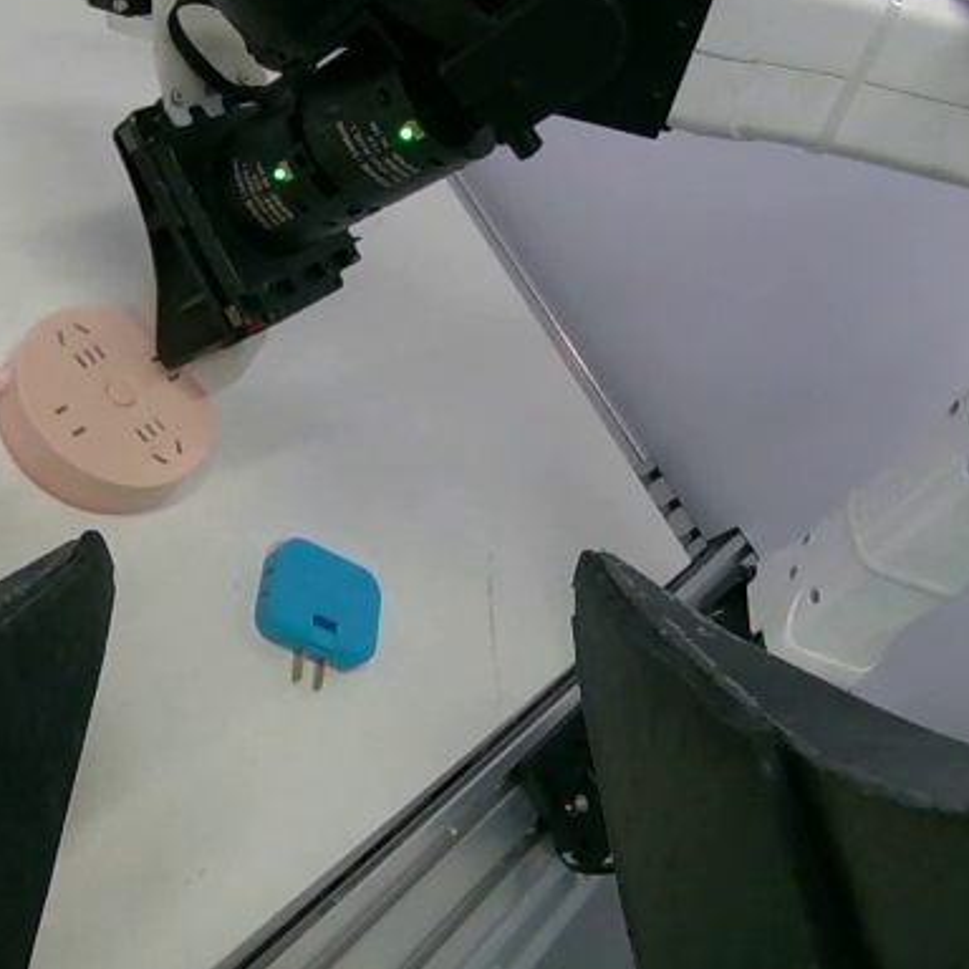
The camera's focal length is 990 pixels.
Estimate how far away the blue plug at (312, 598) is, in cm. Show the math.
Physical size ≈ 7.3 cm
Edge pixels: (276, 547), (359, 665)
Size in pixels = sqrt((359 - 276)^2 + (665 - 547)^2) = 144 px
Distance from the camera = focal length * physical size / size in pixels = 990 * 7.3 / 144 = 50.2 cm
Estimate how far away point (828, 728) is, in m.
0.082
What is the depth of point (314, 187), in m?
0.362
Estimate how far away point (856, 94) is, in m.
0.297
